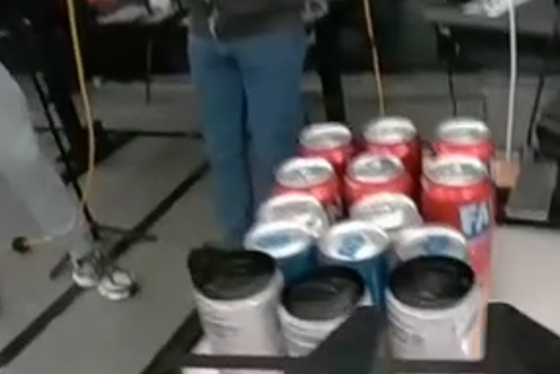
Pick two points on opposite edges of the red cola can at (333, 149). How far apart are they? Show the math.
Real size ≈ 5.4 cm
Edge pixels: (300, 149), (353, 149)
Apparent size = 353 - 300 = 53 px
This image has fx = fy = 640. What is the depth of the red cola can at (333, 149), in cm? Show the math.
Distance from the camera = focal length * real size / apparent size = 640 * 5.4 / 53 = 65.2 cm
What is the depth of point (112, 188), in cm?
294.6
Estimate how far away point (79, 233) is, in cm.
214.4
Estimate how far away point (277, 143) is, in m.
2.019
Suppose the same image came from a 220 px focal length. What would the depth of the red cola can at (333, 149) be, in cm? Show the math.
Distance from the camera = focal length * real size / apparent size = 220 * 5.4 / 53 = 22.4 cm
